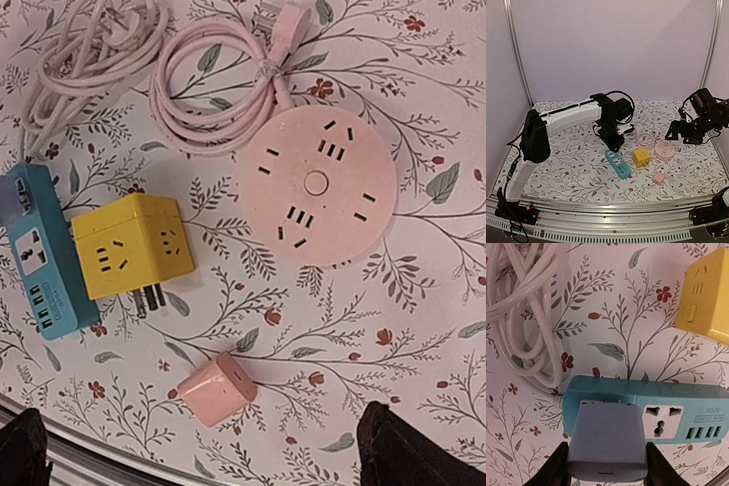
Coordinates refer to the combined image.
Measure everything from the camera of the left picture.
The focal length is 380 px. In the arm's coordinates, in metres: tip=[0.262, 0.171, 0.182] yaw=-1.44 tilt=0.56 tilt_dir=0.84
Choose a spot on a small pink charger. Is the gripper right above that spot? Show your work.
Small pink charger: at (216, 389)
Spot straight below the gripper: (296, 307)
Offset right in the image ≈ -0.051 m
Offset up in the image ≈ -0.056 m
Image right, in the arm's axes = (cos(yaw), sin(yaw)) = (cos(-1.44), sin(-1.44)) = (0.130, -0.991)
Image up, in the arm's axes = (-sin(yaw), cos(yaw)) = (0.991, 0.130)
Move = offset right × image right + offset up × image up = -0.051 × (0.130, -0.991) + (-0.056) × (0.991, 0.130) = (-0.062, 0.043) m
Goal = tip + move = (0.262, 0.171) + (-0.062, 0.043) = (0.200, 0.214) m
Length of the move = √((-0.062)² + 0.043²) = 0.075 m
Lined up (within 0.02 m)? 0.075 ≥ 0.02, so no
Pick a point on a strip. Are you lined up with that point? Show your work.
Strip: at (48, 268)
Spot straight below the gripper: (296, 307)
Offset right in the image ≈ -0.196 m
Offset up in the image ≈ 0.028 m
Image right, in the arm's axes = (cos(yaw), sin(yaw)) = (cos(-1.44), sin(-1.44)) = (0.130, -0.991)
Image up, in the arm's axes = (-sin(yaw), cos(yaw)) = (0.991, 0.130)
Move = offset right × image right + offset up × image up = -0.196 × (0.130, -0.991) + 0.028 × (0.991, 0.130) = (0.002, 0.198) m
Goal = tip + move = (0.262, 0.171) + (0.002, 0.198) = (0.264, 0.369) m
Length of the move = √(0.002² + 0.198²) = 0.198 m
Lined up (within 0.02 m)? 0.198 ≥ 0.02, so no
